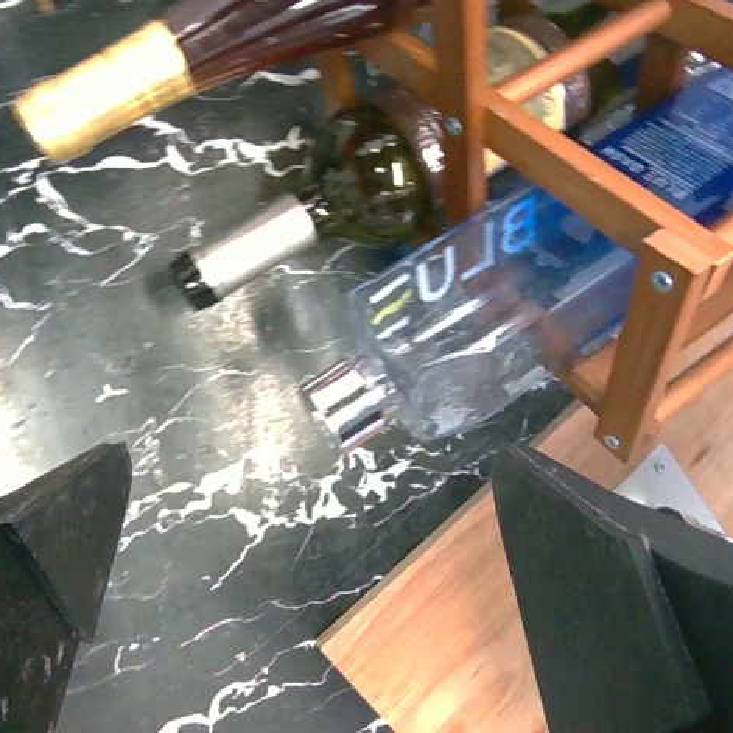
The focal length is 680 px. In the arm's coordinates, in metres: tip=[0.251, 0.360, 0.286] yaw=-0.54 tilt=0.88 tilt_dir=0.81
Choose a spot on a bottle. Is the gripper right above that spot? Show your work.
Bottle: pixel (369, 199)
Spot straight below the gripper: (197, 389)
Offset right in the image ~ 0.073 m
Offset up in the image ~ 0.095 m
Image right, in the arm's axes = (cos(yaw), sin(yaw)) = (cos(-0.54), sin(-0.54)) = (0.858, -0.514)
Image up, in the arm's axes = (-sin(yaw), cos(yaw)) = (0.514, 0.858)
Move = offset right * image right + offset up * image up = 0.073 * (0.858, -0.514) + 0.095 * (0.514, 0.858) = (0.111, 0.044) m
Goal = tip + move = (0.251, 0.360) + (0.111, 0.044) = (0.362, 0.404) m
Distance to move = sqrt(0.111**2 + 0.044**2) = 0.119 m
Lined up (within 0.02 m)? 0.119 >= 0.02, so no
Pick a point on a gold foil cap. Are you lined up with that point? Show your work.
Gold foil cap: pixel (131, 80)
Spot straight below the gripper: (197, 389)
Offset right in the image ~ -0.037 m
Offset up in the image ~ 0.124 m
Image right, in the arm's axes = (cos(yaw), sin(yaw)) = (cos(-0.54), sin(-0.54)) = (0.858, -0.514)
Image up, in the arm's axes = (-sin(yaw), cos(yaw)) = (0.514, 0.858)
Move = offset right * image right + offset up * image up = -0.037 * (0.858, -0.514) + 0.124 * (0.514, 0.858) = (0.032, 0.125) m
Goal = tip + move = (0.251, 0.360) + (0.032, 0.125) = (0.283, 0.485) m
Distance to move = sqrt(0.032**2 + 0.125**2) = 0.129 m
Lined up (within 0.02 m)? 0.129 >= 0.02, so no
